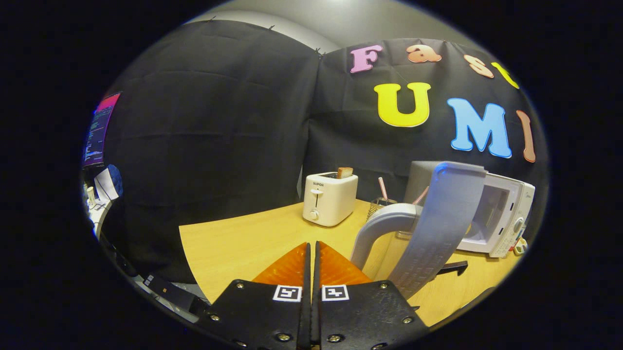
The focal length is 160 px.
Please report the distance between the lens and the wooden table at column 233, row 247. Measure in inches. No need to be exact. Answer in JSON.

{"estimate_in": 12}

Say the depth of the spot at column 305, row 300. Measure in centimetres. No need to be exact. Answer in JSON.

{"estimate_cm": 6}

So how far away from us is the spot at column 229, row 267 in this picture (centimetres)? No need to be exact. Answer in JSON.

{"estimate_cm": 24}

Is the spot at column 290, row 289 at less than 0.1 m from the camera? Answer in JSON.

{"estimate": true}

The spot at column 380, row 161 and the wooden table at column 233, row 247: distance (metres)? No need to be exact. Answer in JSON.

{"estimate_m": 0.72}

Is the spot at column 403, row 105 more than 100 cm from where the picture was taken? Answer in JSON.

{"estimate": false}

